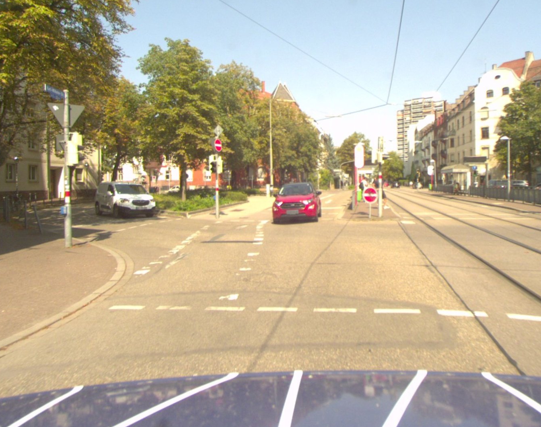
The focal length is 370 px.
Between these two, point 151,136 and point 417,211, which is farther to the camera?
point 151,136

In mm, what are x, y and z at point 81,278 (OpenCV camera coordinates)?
(-3614, 1216, 7518)

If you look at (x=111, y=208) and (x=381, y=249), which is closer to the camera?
(x=381, y=249)

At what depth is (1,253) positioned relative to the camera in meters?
9.84

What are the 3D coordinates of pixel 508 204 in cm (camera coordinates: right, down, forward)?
(1382, -53, 2019)

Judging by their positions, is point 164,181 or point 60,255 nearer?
point 60,255

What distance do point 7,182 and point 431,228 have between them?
35.0 meters

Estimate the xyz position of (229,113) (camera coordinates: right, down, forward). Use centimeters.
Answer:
(-394, -989, 3601)

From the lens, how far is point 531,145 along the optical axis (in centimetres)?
3478

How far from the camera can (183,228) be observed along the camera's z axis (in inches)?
576

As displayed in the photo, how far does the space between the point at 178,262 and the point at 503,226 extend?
35.4 ft

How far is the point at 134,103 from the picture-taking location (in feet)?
86.7

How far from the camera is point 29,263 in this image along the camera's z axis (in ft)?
28.9

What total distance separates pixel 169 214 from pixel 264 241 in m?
10.6

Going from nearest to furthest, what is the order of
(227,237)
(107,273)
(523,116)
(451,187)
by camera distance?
(107,273) < (227,237) < (451,187) < (523,116)

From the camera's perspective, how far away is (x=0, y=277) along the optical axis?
734 centimetres

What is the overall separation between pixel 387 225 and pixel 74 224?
13410mm

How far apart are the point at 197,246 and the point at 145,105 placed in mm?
19836

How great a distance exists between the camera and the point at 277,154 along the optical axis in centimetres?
4394

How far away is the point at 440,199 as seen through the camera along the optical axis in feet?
97.0

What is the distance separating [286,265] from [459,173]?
32679 millimetres

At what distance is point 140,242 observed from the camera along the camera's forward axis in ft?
38.3

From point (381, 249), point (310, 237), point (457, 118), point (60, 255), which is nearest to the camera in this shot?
point (381, 249)
